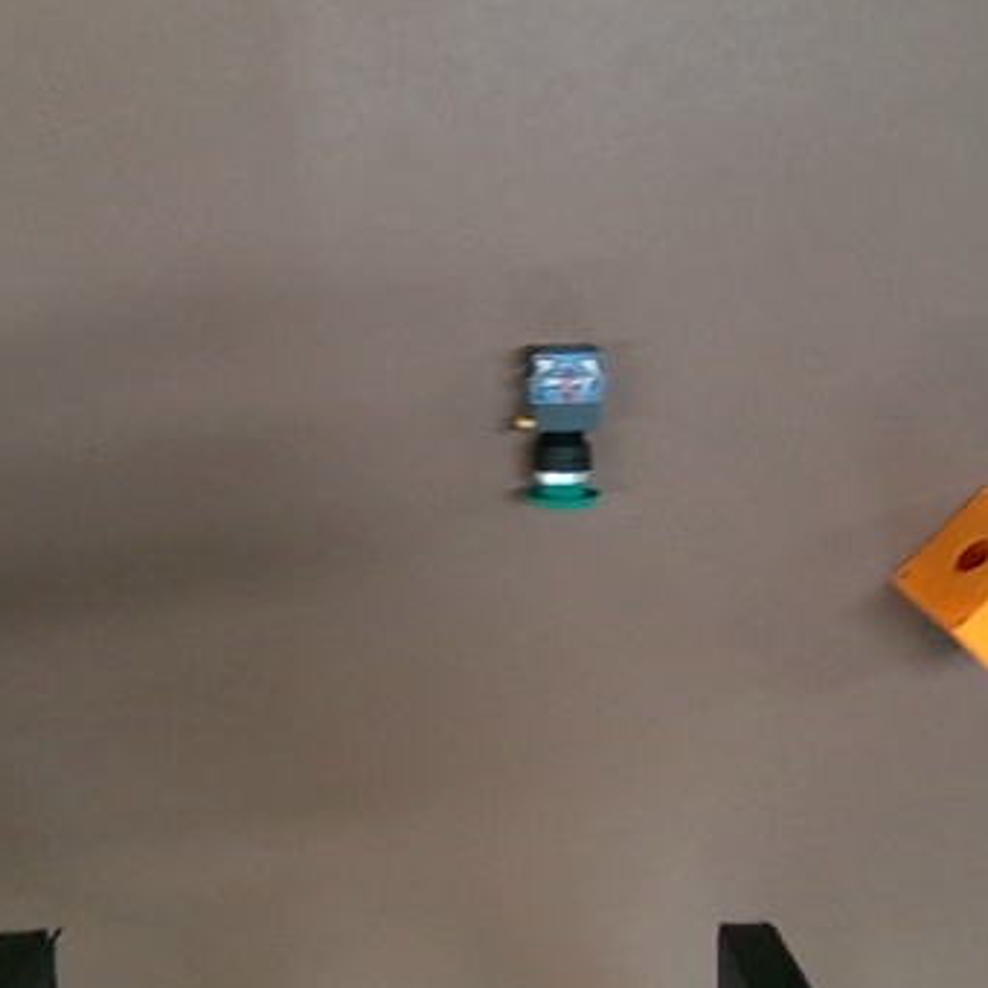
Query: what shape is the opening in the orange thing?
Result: a round hole
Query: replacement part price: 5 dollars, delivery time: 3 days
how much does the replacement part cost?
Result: the replacement part costs 5 dollars.
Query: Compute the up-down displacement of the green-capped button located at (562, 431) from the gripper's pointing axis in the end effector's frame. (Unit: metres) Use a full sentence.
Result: In the tool frame, the up-or-down offset from the tool line to the green-capped button located at (562, 431) is 0.066 m up.
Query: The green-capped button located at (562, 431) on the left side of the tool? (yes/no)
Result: no
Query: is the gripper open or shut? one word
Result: open
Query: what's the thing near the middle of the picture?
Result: a push button switch with a green cap
